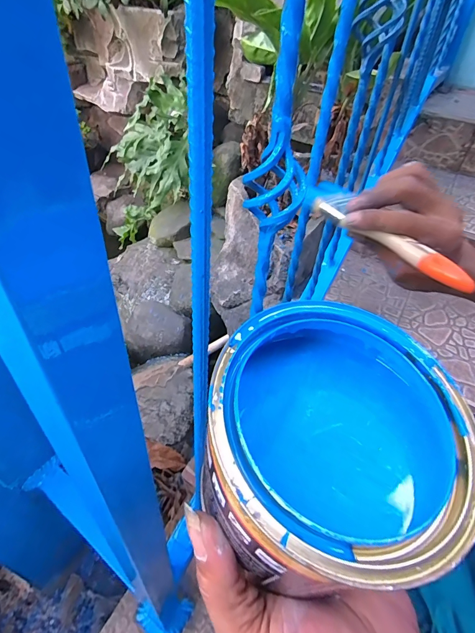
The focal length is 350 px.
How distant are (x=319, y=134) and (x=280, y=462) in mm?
300

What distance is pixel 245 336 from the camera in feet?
0.557

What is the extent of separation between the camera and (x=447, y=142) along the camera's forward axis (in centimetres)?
89.5

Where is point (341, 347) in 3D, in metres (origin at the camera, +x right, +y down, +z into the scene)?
(0.058, 0.015, 0.205)

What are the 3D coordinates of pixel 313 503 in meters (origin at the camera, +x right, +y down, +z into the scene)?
(0.029, 0.070, 0.151)

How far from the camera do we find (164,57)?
4.000 feet

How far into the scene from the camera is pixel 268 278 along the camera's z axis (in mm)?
776

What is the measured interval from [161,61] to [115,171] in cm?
95.1

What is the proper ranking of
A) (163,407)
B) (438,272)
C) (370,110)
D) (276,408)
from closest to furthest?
(276,408), (438,272), (370,110), (163,407)

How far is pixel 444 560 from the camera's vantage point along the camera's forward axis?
128 mm

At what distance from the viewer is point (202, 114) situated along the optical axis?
147 millimetres

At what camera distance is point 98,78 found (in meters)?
1.822

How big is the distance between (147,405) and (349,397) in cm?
76.0

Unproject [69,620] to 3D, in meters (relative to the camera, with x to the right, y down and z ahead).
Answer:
(-0.357, 0.622, 0.842)

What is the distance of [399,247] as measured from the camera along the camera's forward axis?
11.31 inches

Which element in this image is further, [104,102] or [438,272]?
[104,102]

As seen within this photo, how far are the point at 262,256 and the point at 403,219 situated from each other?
0.402 ft

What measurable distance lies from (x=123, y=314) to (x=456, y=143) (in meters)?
1.112

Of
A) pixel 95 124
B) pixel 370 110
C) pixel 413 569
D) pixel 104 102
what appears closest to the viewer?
pixel 413 569

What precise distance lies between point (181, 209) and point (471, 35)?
1132 millimetres

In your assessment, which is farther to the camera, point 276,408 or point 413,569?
point 276,408

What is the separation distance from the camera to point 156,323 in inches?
40.37

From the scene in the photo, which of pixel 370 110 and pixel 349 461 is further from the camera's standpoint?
pixel 370 110
